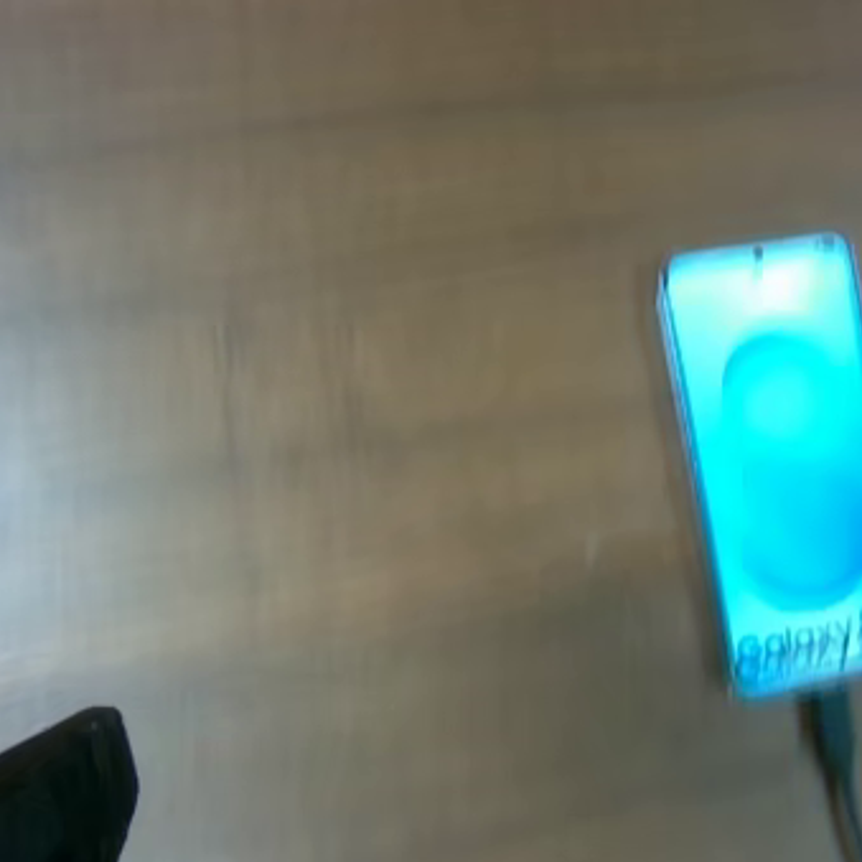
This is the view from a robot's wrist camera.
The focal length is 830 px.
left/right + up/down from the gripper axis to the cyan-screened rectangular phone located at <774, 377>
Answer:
Move 7.9 cm right and 2.5 cm down.
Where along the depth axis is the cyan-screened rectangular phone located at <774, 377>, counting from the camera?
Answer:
27.8 cm, roughly.
